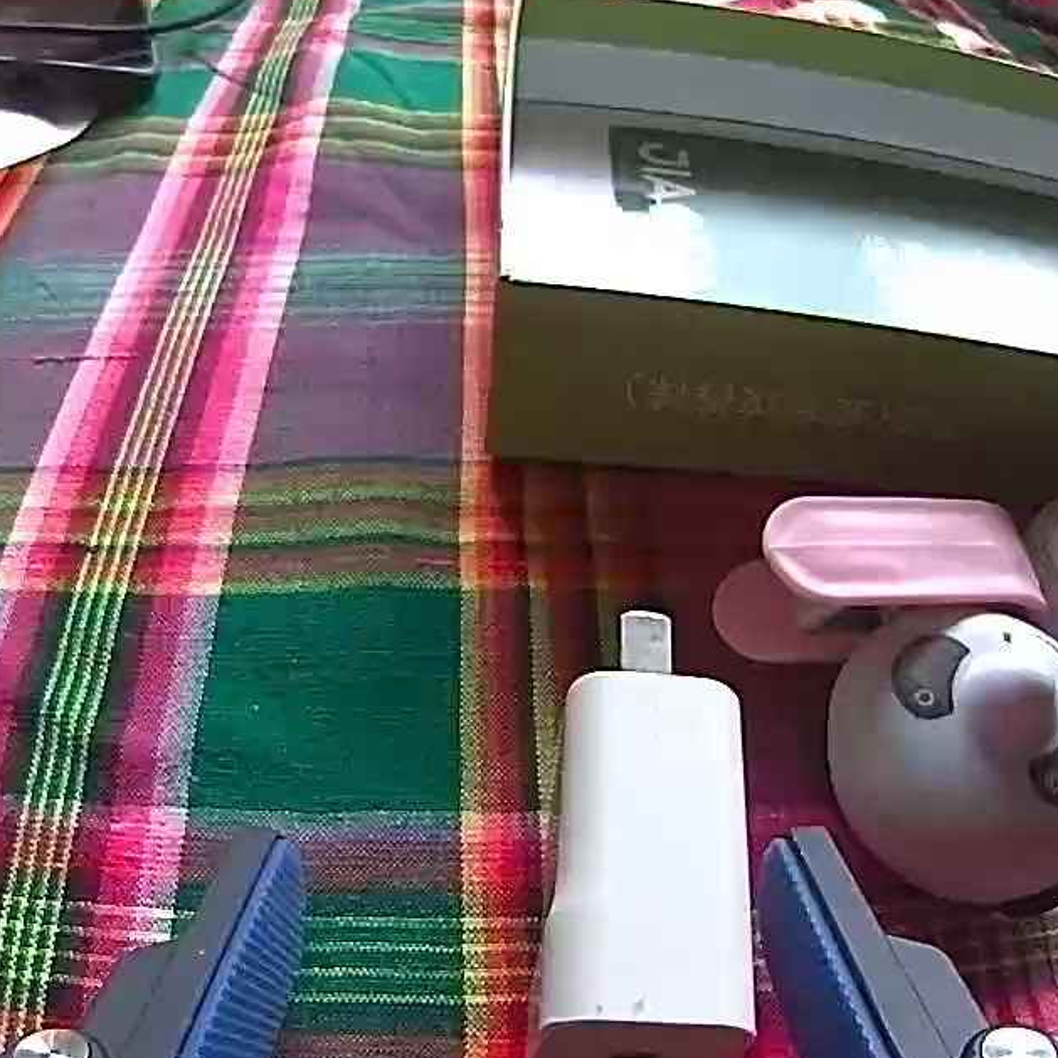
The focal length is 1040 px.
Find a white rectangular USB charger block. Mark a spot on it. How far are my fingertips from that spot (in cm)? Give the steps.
Where the fingertips would meet: at (523, 856), depth ≈ 13.1 cm
White rectangular USB charger block: at (645, 964), depth ≈ 9.0 cm
Ahead = object depth − fingertip depth = 9.0 − 13.1 = -4.1 cm
Right of the fingertips ≈ 1.1 cm
Down from the fingertips ≈ 0.0 cm
Distance = √(ahead² + right² + down²) = √((-4.1)² + 1.1² + 0.0²) = 4.2 cm
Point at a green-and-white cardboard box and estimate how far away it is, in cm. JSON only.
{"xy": [794, 249], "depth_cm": 22.4}
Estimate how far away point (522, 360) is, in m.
0.157
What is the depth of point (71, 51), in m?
0.249
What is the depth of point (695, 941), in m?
0.092
